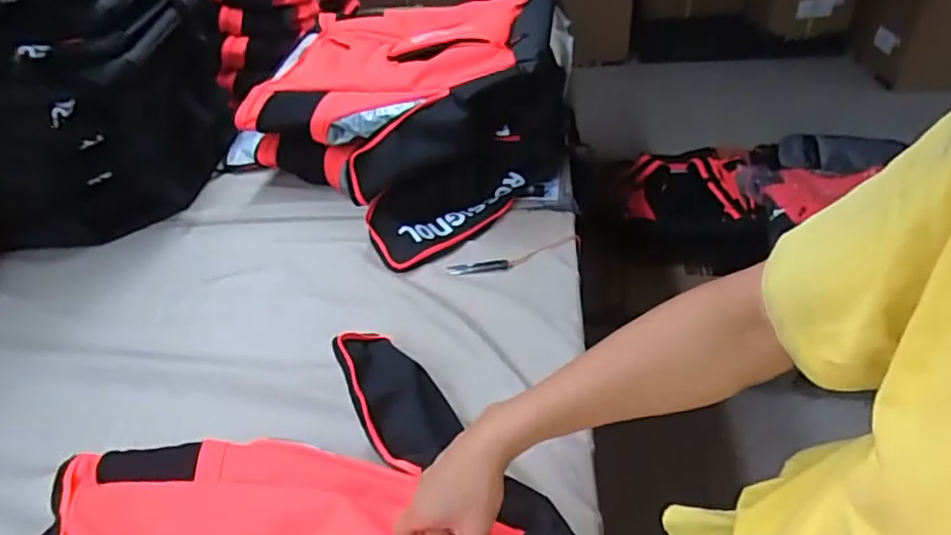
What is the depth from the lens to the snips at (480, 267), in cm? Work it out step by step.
Edge pixels: (447, 272), (513, 263)
Physical size across the view ≈ 11.1 cm
Apparent size = √((513 − 447)² + (272 − 263)²) = 67 px
Focal length ≈ 590 px
Depth = focal length × physical size ÷ apparent size = 590 × 11.1 ÷ 67 = 97.7 cm
